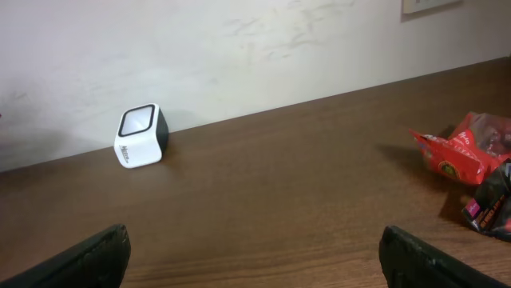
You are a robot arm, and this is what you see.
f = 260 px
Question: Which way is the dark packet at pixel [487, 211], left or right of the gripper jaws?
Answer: right

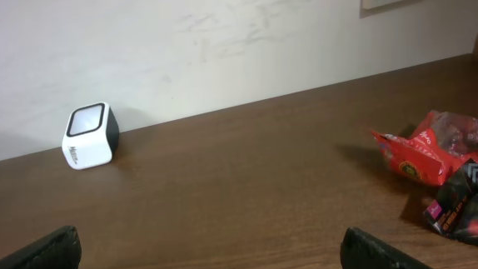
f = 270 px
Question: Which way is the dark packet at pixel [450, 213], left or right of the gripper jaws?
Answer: right

